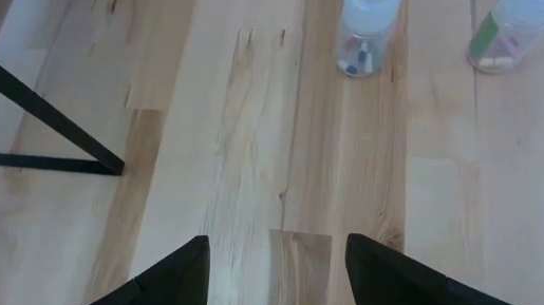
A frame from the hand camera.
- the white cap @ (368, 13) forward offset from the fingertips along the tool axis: 129mm
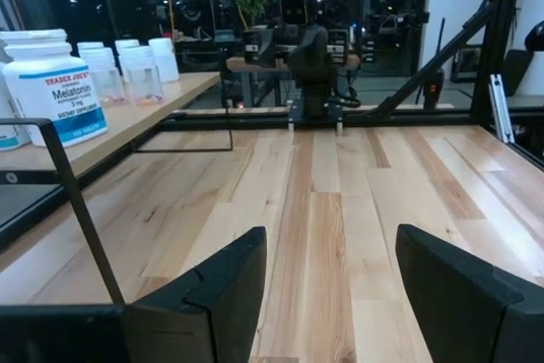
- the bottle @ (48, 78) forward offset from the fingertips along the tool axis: 155mm
